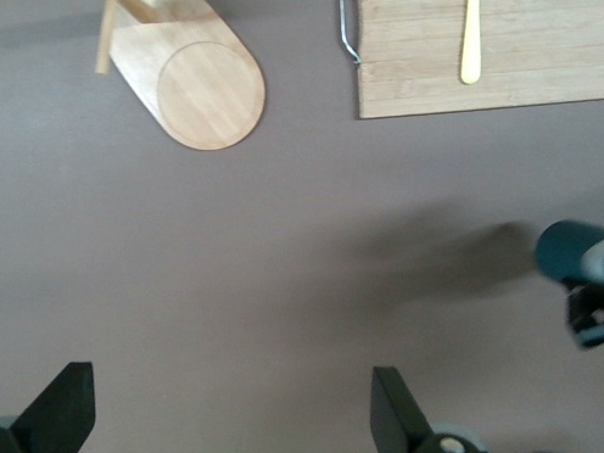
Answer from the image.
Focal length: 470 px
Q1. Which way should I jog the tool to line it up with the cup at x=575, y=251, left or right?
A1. right

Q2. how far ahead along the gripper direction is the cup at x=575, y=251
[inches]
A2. roughly 10.9in

